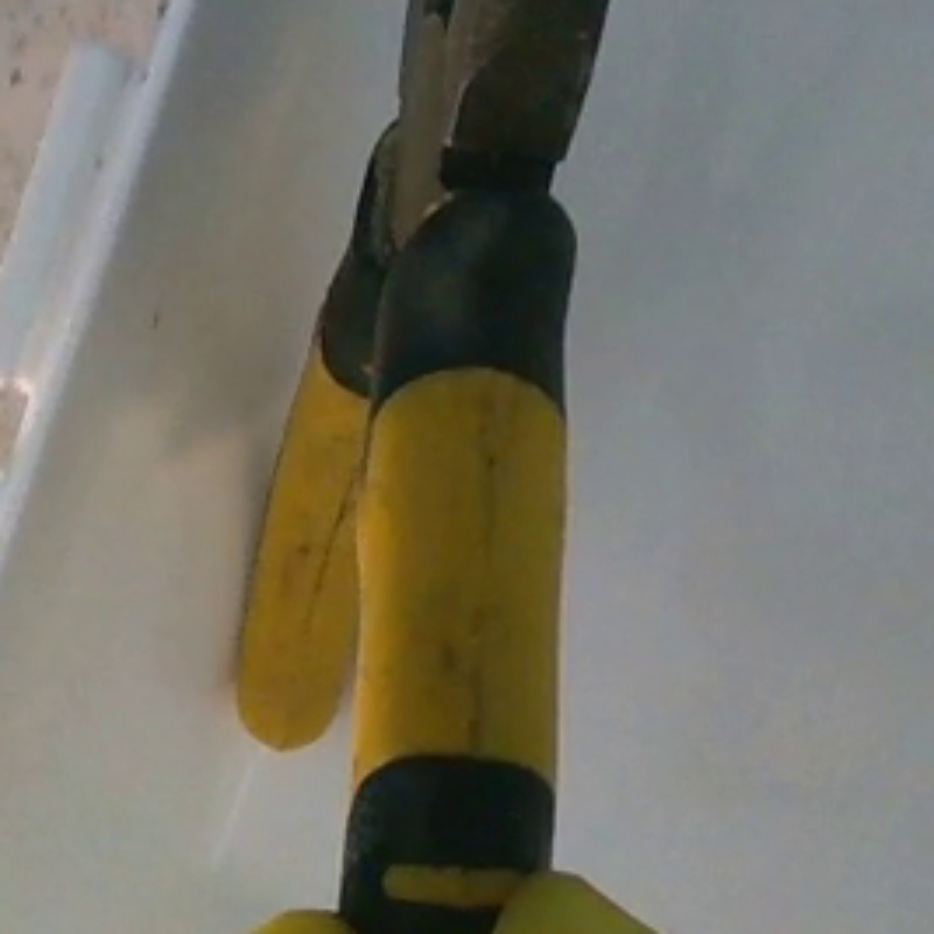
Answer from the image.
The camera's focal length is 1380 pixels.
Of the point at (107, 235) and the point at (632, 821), the point at (632, 821) is lower.
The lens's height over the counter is 176 millimeters.
